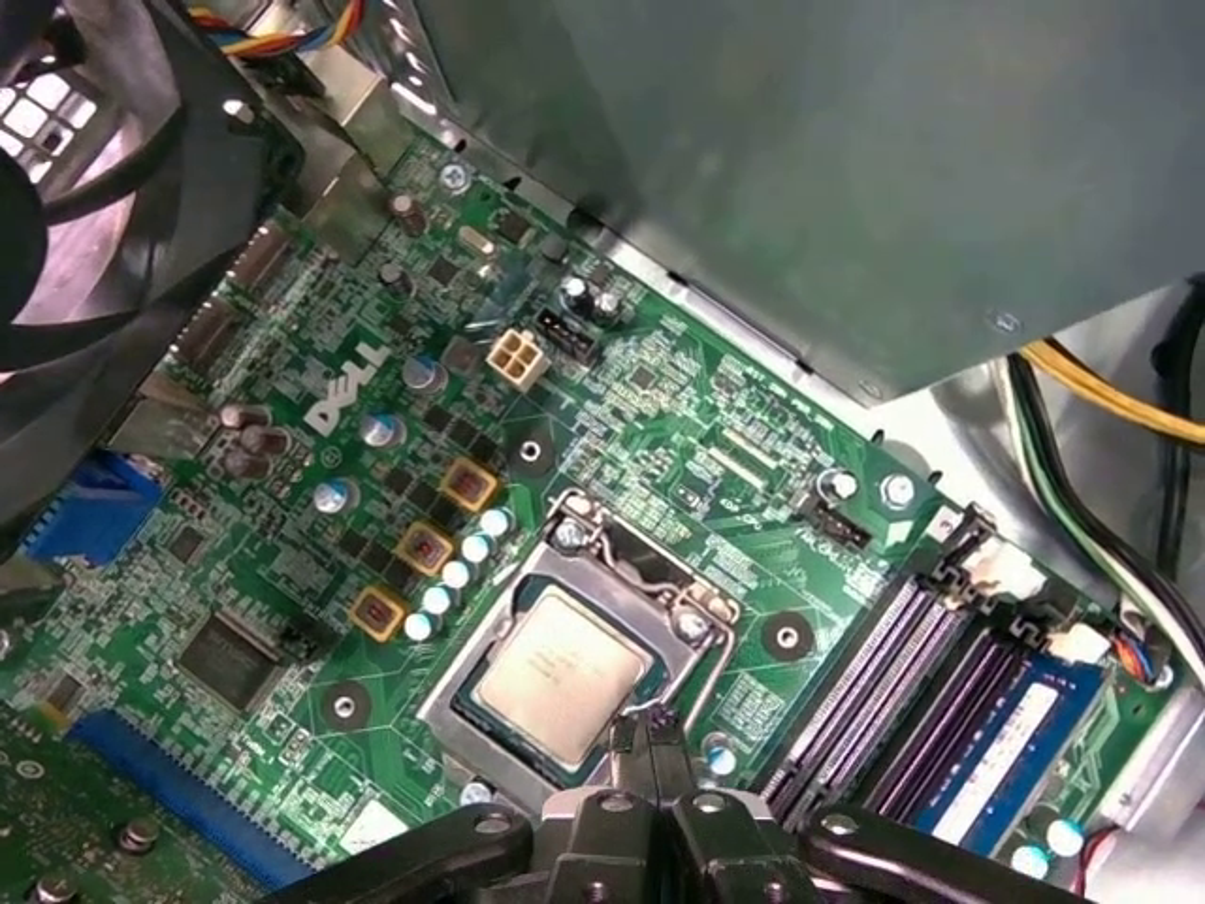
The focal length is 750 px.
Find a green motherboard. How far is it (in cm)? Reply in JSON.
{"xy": [249, 635], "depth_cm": 17.7}
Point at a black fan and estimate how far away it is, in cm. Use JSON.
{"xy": [115, 258], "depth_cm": 12.8}
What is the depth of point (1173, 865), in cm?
18.0
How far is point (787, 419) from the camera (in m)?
0.181
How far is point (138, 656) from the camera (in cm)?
17.9
